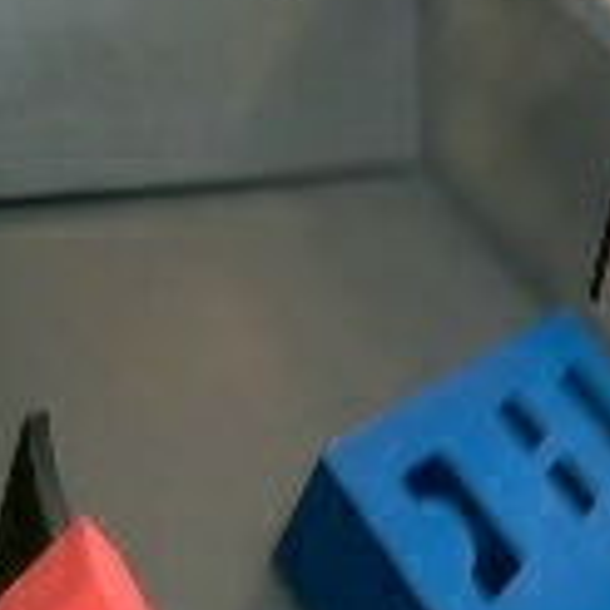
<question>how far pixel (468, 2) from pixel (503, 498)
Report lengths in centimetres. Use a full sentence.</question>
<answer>The distance from pixel (468, 2) to pixel (503, 498) is 36.7 cm.</answer>
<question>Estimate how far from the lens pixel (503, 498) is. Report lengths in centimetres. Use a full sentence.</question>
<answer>Looking through the camera, pixel (503, 498) is about 33.1 cm away.</answer>
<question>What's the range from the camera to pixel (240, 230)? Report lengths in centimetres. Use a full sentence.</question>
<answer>The camera sees pixel (240, 230) at a depth of 46.0 cm.</answer>
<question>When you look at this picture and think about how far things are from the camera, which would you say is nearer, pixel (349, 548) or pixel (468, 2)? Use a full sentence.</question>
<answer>Between pixel (349, 548) and pixel (468, 2), the one closer to the camera is pixel (349, 548).</answer>
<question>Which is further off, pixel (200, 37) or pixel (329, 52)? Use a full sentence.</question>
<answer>Given pixel (200, 37) and pixel (329, 52), the farther one from the lens is pixel (329, 52).</answer>
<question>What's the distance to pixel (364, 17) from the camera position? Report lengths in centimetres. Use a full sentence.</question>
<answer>The distance between the camera and pixel (364, 17) comes out to 57.6 cm.</answer>
